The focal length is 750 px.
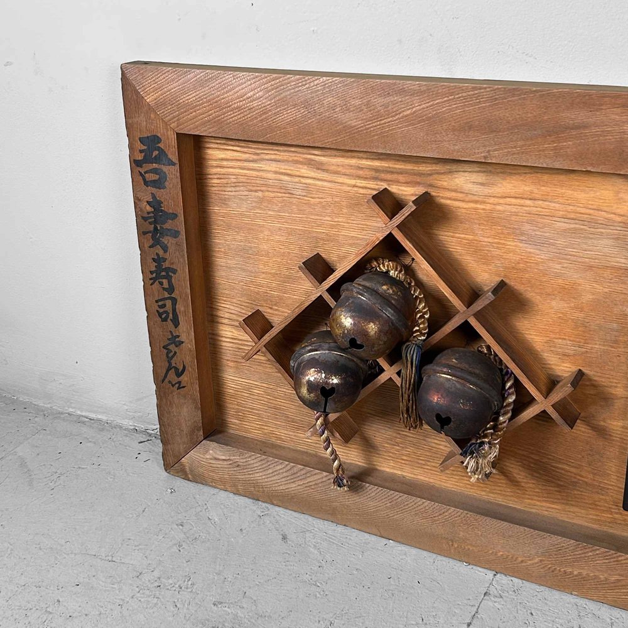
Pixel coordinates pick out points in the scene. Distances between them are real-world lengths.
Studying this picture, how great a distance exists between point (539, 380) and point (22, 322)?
0.86m

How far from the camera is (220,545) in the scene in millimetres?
977

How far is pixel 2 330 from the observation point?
130cm

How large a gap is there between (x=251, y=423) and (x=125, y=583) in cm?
28

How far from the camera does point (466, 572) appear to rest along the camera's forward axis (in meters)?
0.93

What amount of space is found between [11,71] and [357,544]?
815 mm

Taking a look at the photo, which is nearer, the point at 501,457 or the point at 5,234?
the point at 501,457

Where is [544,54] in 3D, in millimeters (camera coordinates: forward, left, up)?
(761, -233, 263)

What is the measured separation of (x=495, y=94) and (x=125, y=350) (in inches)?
27.9

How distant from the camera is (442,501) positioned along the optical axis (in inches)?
37.6

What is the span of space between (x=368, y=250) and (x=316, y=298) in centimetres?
10

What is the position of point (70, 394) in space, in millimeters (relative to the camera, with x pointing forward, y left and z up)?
(1278, 413, -137)

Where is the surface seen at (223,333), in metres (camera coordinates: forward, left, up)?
(1.06, 0.13, -0.03)

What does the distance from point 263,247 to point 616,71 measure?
18.1 inches

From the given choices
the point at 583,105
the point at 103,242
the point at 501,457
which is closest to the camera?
the point at 583,105

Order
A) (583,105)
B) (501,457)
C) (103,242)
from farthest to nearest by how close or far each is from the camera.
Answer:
(103,242) > (501,457) > (583,105)

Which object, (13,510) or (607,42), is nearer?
(607,42)

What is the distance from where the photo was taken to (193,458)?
1.10 m

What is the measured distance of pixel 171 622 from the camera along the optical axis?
0.86 meters

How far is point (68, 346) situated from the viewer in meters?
1.24

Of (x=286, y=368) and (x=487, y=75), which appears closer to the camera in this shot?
(x=487, y=75)

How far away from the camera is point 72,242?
3.76ft

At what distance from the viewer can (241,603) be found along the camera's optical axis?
2.90 ft
